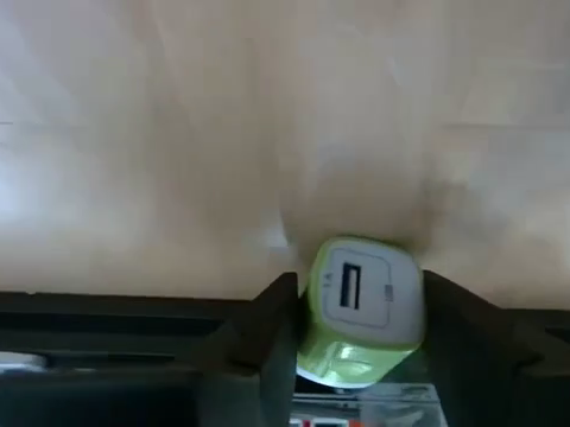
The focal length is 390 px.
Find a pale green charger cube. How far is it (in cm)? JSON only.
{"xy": [366, 330], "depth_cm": 9.0}
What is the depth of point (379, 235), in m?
0.118
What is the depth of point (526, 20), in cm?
6.1
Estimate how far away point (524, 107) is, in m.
0.076
